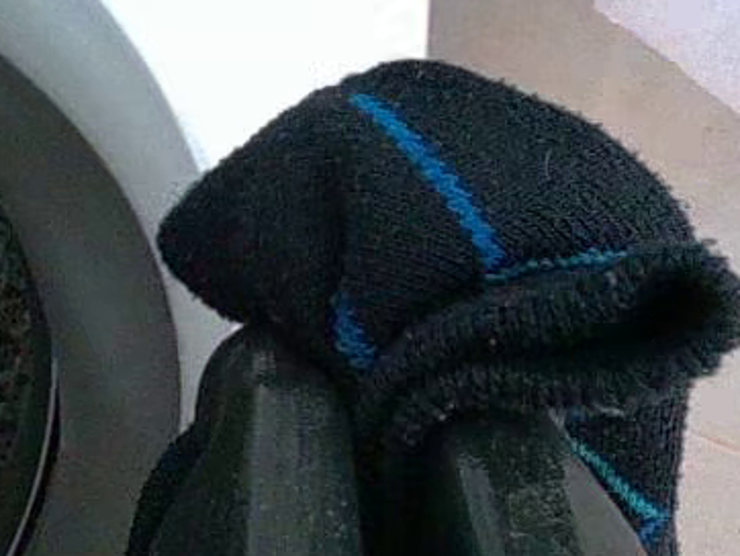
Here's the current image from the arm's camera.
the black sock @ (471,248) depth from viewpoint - 2.7 in
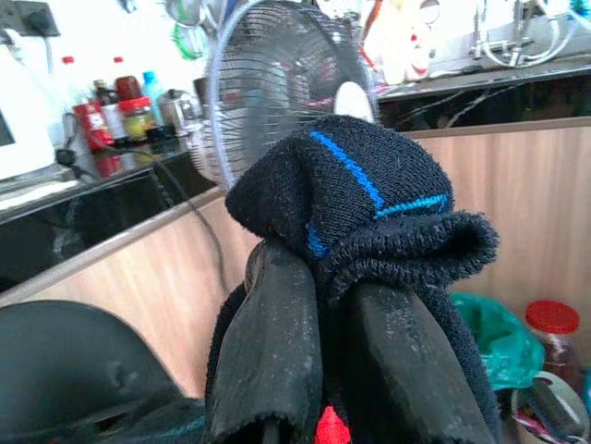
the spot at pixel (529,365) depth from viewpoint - 31.7 in
